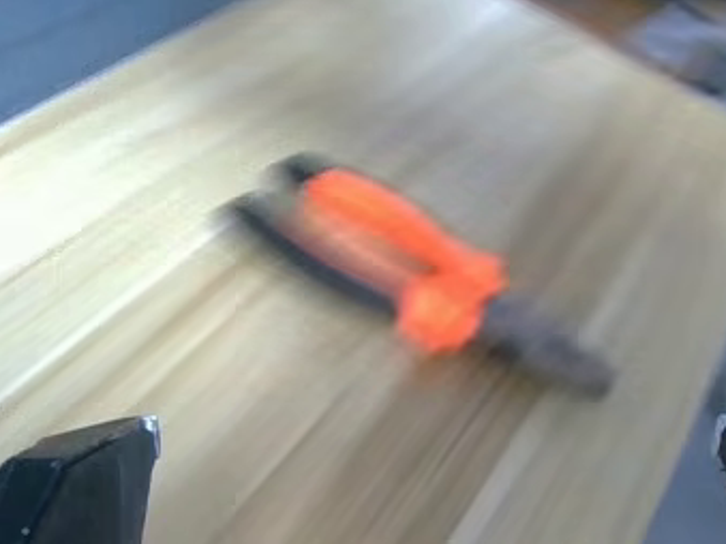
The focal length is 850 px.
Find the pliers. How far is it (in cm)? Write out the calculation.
Pixel: (326, 217)
Edge pixels: (274, 183), (603, 396)
Size in the image = √((603 - 274)² + (396 - 183)²) = 392 px
Physical size ≈ 15.7 cm
Distance = focal length · physical size / size in the image = 850 · 15.7 / 392 = 34.0 cm
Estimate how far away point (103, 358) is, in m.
0.278
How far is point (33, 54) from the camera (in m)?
0.335
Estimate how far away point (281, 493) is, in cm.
26.1
